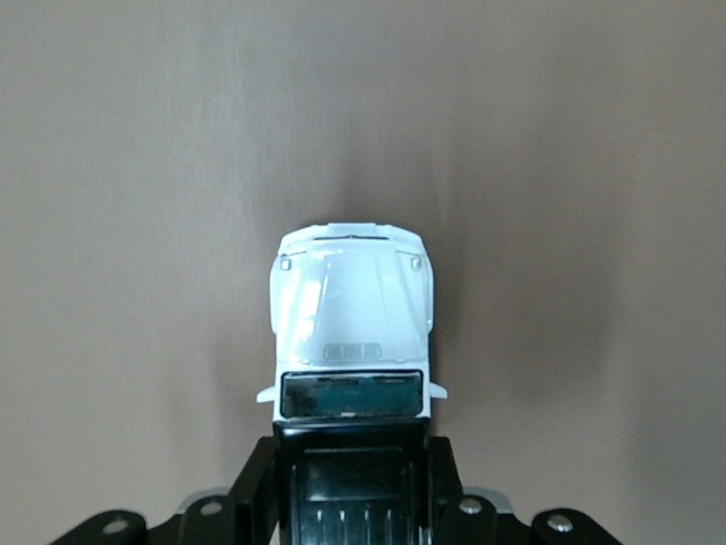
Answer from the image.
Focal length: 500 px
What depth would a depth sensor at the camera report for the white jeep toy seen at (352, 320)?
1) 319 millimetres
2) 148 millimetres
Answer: 2) 148 millimetres
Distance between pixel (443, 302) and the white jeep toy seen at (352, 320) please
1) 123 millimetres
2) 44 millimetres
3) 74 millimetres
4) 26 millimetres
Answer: 2) 44 millimetres
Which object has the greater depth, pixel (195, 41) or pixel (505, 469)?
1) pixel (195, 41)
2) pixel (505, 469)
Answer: 2) pixel (505, 469)
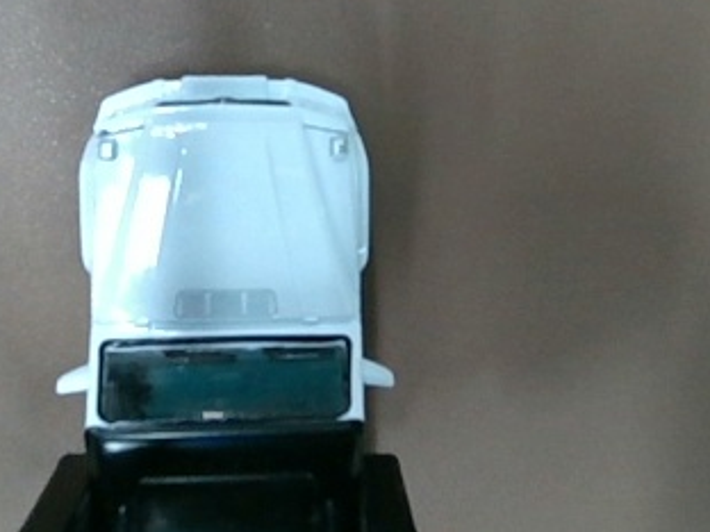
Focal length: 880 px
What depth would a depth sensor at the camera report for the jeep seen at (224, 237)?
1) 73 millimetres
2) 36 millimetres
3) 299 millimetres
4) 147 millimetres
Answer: 4) 147 millimetres
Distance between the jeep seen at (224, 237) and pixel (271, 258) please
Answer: 9 millimetres
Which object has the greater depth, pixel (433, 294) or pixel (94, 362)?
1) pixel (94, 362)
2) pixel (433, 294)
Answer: 2) pixel (433, 294)
